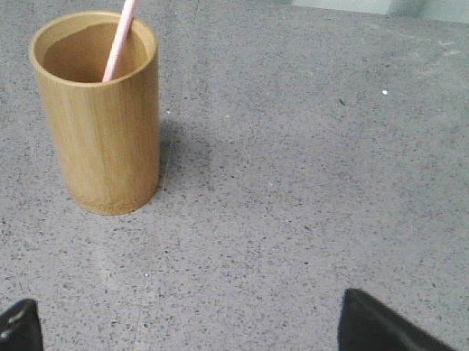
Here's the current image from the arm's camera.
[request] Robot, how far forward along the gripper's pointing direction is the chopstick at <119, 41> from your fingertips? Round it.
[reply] 22 cm.
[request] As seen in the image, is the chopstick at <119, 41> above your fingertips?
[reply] Yes.
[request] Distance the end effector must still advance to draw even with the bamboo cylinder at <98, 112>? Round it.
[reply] 18 cm.
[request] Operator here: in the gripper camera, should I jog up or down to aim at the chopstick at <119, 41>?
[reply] Up.
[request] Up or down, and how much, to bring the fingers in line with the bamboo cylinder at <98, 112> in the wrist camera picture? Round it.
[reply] 3 cm up.
